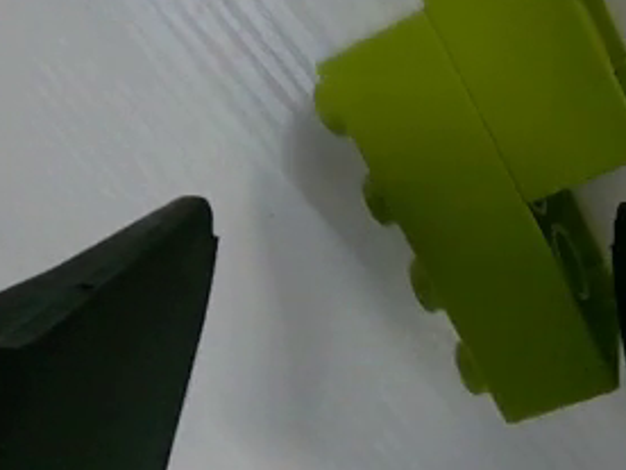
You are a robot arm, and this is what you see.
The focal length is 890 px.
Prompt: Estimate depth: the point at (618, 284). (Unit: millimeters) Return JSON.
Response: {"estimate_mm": 144}

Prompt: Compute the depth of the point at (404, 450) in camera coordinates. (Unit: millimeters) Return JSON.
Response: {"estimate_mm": 187}

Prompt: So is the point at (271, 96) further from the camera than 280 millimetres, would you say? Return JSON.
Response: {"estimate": false}

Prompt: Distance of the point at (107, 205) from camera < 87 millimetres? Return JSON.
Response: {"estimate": false}

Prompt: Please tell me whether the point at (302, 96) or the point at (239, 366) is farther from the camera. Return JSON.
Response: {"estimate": "point at (239, 366)"}

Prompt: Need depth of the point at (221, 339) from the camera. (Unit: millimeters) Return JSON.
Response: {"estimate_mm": 192}

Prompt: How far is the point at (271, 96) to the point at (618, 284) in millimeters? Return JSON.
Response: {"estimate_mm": 71}

